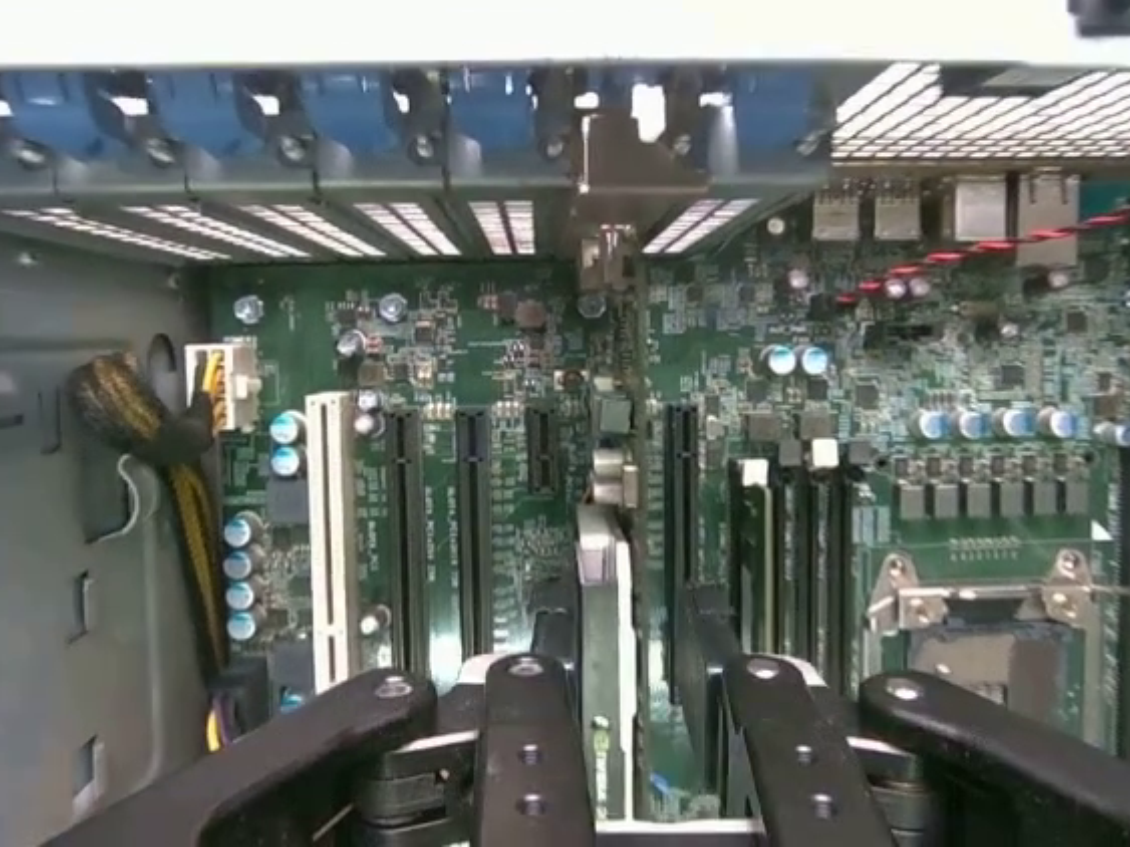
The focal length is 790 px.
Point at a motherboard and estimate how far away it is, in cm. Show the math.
Pixel: (860, 434)
Edges: (225, 572), (1124, 453)
Size in the image = √((1124 - 225)² + (572 - 453)²) = 907 px
True size ≈ 27.2 cm
Distance from the camera = focal length · true size / size in the image = 790 · 27.2 / 907 = 23.7 cm
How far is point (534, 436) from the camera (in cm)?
22.2
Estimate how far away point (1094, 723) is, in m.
0.245
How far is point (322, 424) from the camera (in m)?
0.218
